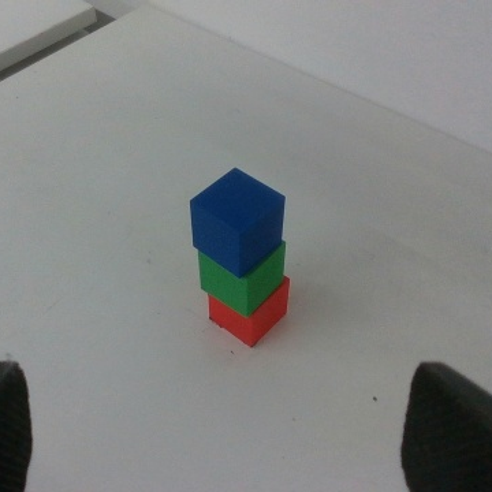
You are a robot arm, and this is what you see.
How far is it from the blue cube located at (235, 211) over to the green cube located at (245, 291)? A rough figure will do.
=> 7 centimeters.
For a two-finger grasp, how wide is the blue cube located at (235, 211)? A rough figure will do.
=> 7 centimeters.
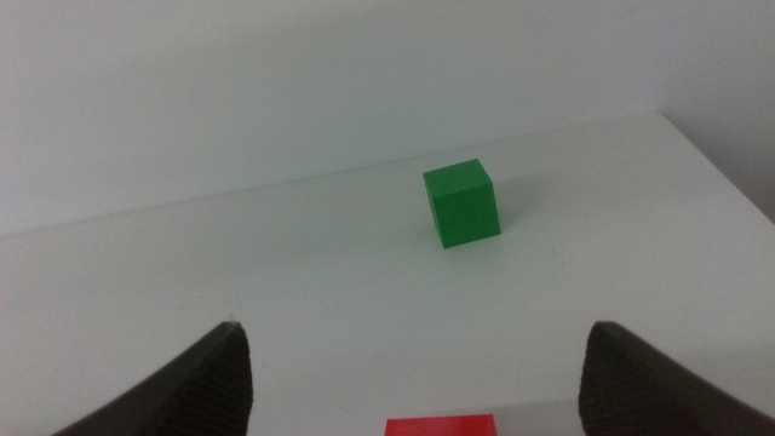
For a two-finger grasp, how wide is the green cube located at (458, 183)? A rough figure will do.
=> 5 centimeters.
